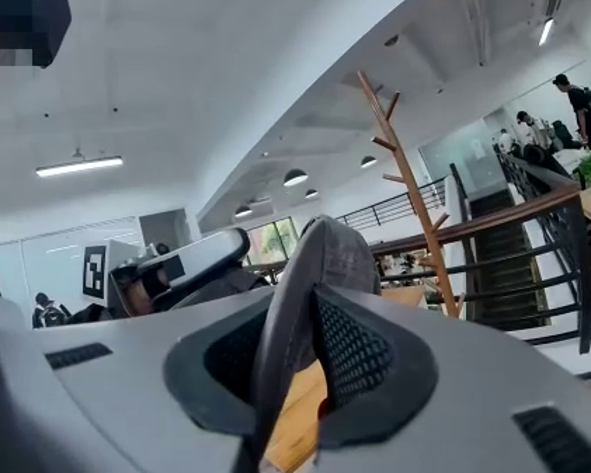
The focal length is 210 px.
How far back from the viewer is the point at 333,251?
12.3 centimetres

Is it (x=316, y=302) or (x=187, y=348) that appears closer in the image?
(x=187, y=348)

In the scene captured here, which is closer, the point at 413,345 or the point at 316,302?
the point at 413,345

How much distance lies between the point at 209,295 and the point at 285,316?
0.101 metres

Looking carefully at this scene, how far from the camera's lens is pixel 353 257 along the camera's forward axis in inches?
5.12

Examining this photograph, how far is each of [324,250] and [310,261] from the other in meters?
0.012

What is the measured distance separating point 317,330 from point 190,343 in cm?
6.0

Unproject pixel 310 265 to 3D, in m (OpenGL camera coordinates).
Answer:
(0.008, -0.015, -0.112)

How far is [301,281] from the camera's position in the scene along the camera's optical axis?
107 mm

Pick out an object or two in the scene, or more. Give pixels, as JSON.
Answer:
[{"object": "dark stair railing", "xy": [518, 237]}]

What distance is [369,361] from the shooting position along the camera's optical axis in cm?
7.2

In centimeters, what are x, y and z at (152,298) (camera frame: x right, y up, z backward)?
(-12.6, -6.0, -17.4)

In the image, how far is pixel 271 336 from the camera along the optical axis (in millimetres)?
91

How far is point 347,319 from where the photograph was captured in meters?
0.083

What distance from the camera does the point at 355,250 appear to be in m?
0.131

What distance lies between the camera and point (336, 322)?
90 millimetres
